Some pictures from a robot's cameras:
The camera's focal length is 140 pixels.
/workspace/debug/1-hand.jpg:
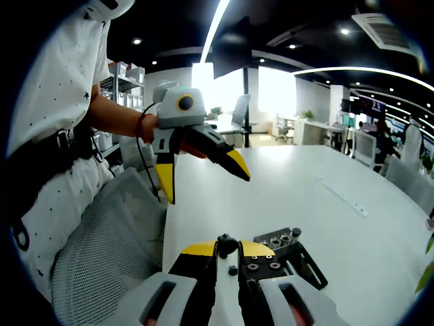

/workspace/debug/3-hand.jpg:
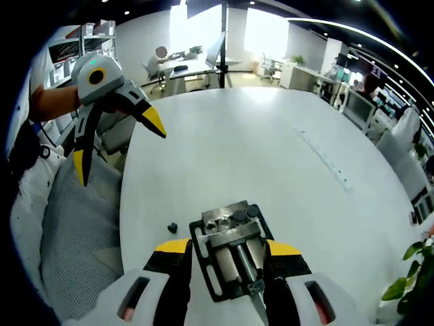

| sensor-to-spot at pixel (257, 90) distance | 72 cm |
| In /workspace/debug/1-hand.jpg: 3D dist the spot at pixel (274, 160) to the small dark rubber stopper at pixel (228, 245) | 68 cm |
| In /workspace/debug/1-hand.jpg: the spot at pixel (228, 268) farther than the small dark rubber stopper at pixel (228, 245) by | 12 cm |
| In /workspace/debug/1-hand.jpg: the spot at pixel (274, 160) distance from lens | 73 cm |
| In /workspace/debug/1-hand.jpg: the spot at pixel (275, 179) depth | 54 cm |
